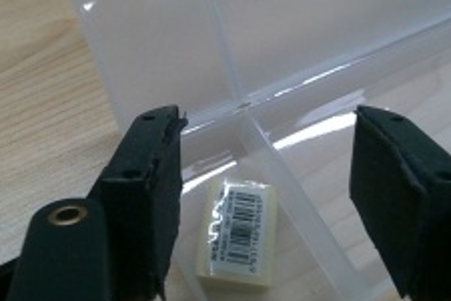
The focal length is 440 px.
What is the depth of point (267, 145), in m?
0.152
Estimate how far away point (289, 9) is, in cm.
15.8
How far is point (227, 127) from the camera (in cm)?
15.3
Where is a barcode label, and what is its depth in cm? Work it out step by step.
Pixel: (237, 229)
Edges: (233, 271), (242, 188)
Size in pixels = √((242 − 233)² + (271 − 188)²) = 83 px
Real size ≈ 2.6 cm
Distance = focal length × real size / size in pixels = 440 × 2.6 / 83 = 13.8 cm
